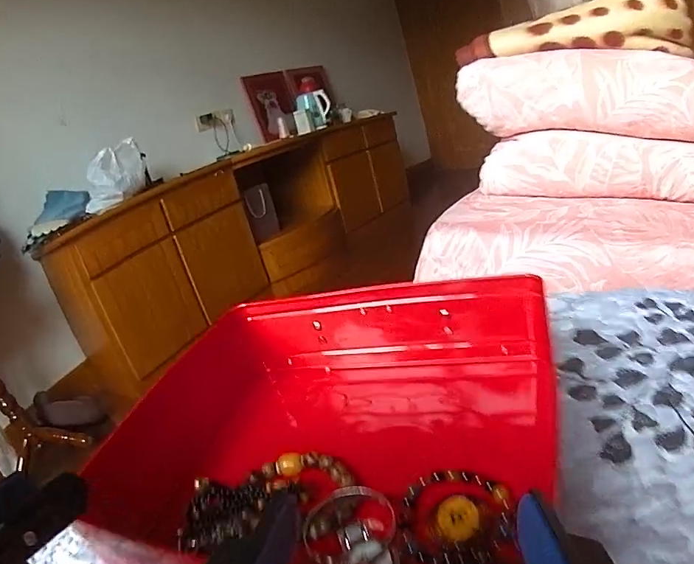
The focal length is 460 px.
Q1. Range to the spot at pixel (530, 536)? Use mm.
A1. 88 millimeters

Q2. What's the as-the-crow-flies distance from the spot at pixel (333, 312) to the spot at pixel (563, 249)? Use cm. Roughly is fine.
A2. 49 centimeters

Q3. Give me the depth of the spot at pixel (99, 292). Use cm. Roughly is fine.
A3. 140 centimeters

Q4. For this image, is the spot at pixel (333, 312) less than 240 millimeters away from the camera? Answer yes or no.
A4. no

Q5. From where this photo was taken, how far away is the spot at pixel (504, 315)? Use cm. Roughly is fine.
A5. 29 centimeters

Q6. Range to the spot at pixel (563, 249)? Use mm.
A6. 672 millimeters

